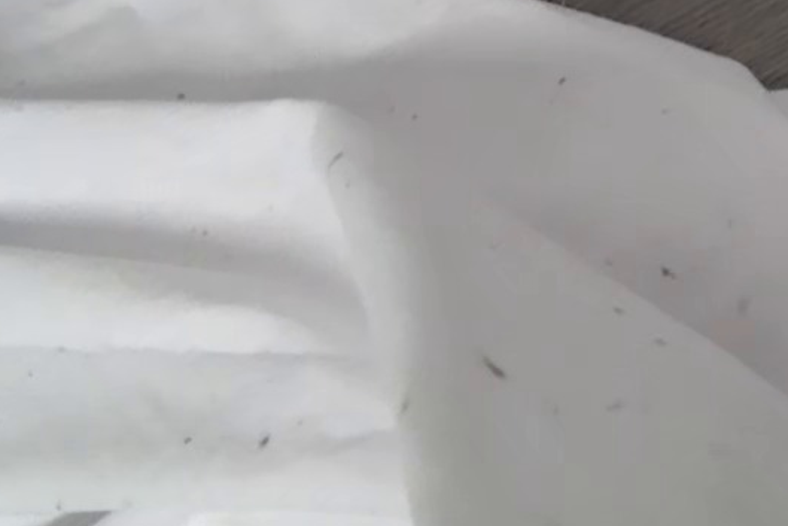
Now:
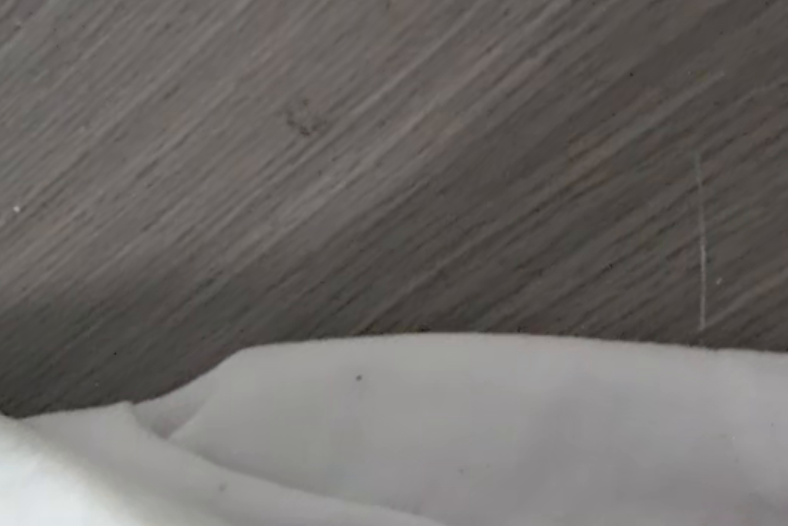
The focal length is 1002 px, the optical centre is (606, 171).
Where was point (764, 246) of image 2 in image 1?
out of view
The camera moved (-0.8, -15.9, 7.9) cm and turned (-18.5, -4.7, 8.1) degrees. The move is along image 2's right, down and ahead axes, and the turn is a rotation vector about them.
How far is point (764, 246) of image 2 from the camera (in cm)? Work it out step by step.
In image 1: out of view, so can't triangulate
Estimated depth ≈ 16.5 cm
